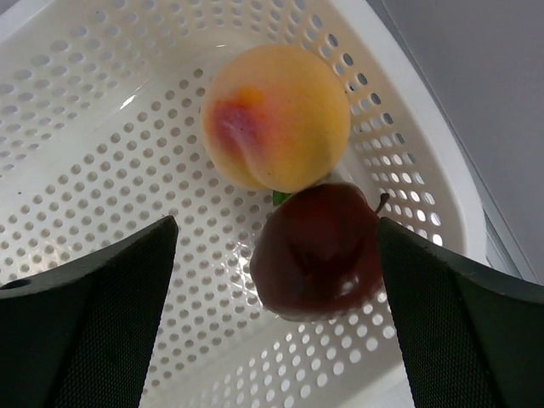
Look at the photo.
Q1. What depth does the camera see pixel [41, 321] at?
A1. 61mm

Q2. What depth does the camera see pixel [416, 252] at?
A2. 103mm

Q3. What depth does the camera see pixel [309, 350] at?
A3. 214mm

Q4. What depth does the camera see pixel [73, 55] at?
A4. 173mm

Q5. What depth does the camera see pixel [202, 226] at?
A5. 232mm

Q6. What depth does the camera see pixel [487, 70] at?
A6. 195mm

